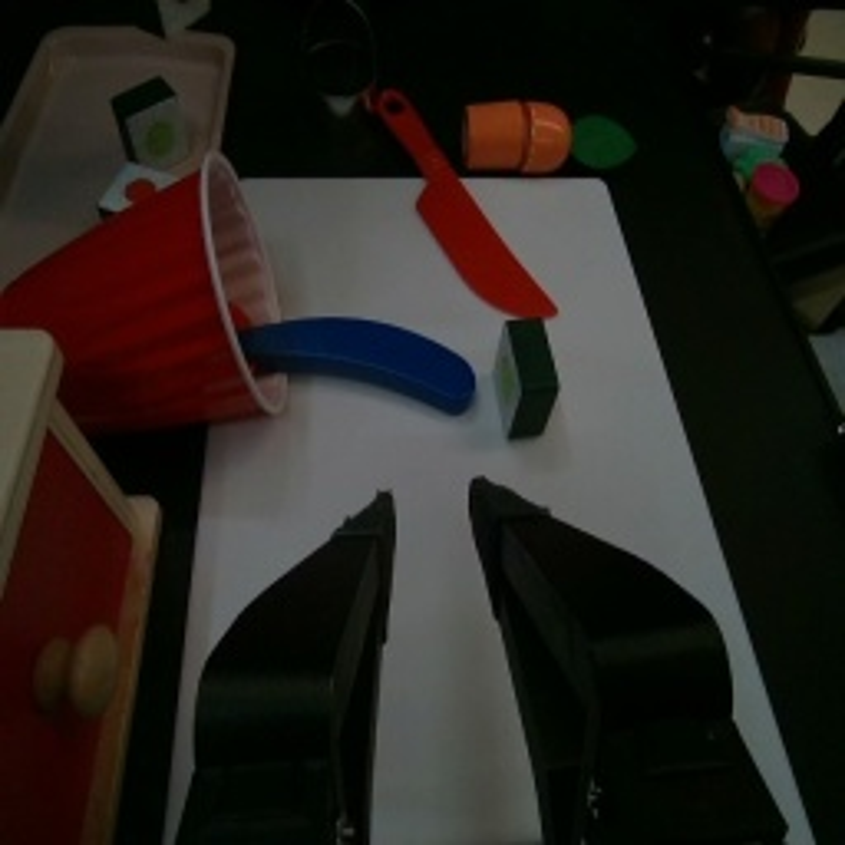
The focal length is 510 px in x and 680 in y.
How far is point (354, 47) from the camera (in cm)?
35.0
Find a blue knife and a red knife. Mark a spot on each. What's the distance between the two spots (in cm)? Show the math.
Blue knife: pixel (358, 354), depth ~ 25.2 cm
Red knife: pixel (470, 242), depth ~ 31.4 cm
Gap across the image ~ 8.4 cm
Depth gap = 31.4 - 25.2 = 6.2 cm
Straight-line distance = sqrt(gap across the image**2 + depth gap**2) = sqrt(8.4**2 + 6.2**2) = 10.4 cm
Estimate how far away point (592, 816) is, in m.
0.076
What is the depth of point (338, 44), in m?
0.347
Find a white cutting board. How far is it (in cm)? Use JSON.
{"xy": [665, 533], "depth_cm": 24.3}
